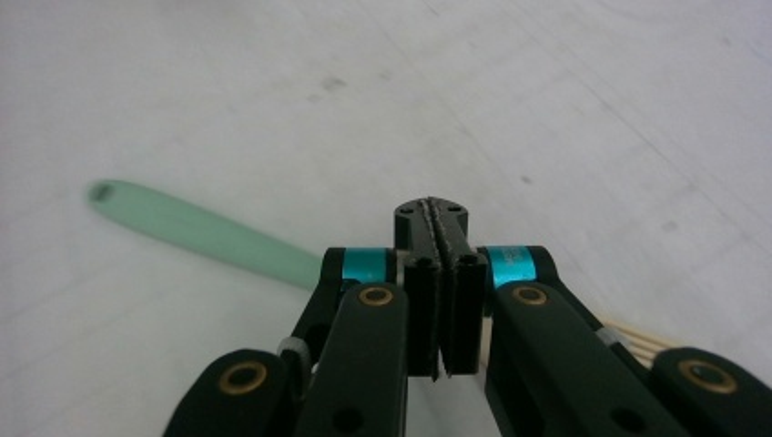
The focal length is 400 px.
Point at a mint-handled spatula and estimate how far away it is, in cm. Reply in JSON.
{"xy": [146, 210], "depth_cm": 14.2}
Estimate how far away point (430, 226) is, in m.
0.086
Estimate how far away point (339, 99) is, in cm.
15.4
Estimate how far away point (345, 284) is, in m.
0.075
